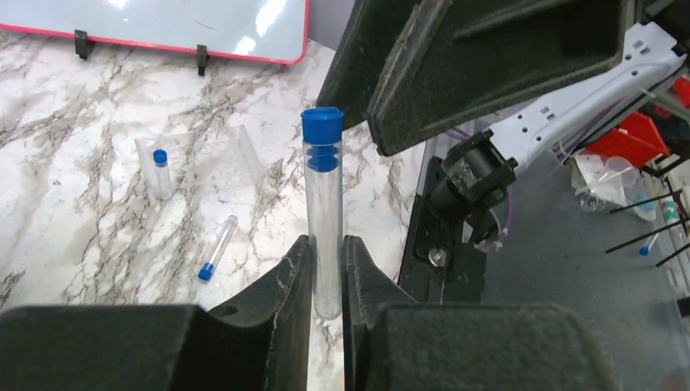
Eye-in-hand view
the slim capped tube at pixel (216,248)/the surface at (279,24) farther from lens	The surface at (279,24).
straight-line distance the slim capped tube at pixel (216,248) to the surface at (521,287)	43 cm.
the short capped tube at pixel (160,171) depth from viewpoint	37 cm.
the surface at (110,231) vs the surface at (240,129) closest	The surface at (110,231).
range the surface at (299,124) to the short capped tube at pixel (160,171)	23 cm.
